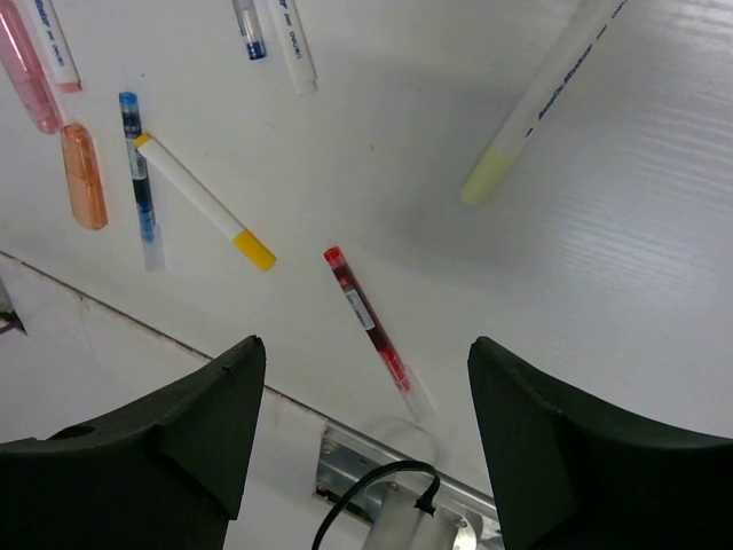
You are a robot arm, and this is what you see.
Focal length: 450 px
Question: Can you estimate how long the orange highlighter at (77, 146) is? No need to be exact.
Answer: My estimate is 83 millimeters.

